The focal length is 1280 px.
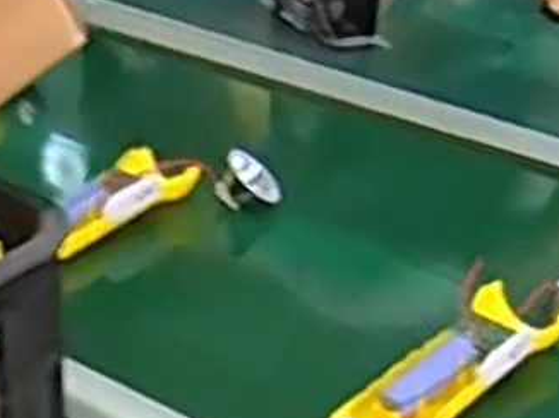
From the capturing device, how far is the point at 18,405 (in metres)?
0.574

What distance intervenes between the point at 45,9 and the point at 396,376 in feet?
0.867

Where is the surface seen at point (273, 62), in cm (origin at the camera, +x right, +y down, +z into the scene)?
(-0.6, -13.1, 114.6)

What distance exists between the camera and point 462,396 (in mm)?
665

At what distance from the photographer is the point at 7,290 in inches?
21.49

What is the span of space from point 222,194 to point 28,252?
1.093 feet

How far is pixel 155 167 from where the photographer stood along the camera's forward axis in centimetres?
87.2

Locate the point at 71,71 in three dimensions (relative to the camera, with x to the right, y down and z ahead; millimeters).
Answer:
(-194, -128, 1188)

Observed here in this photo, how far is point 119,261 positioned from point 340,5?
1.163 feet

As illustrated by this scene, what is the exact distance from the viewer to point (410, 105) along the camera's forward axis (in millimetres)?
1109

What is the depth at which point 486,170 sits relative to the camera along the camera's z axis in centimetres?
139.8

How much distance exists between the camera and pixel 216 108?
4.806ft

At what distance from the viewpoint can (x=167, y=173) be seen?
86.6 cm

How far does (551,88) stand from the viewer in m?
1.224

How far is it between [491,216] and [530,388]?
0.712m

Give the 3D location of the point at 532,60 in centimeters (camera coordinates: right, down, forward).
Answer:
(23.9, -14.0, 122.1)
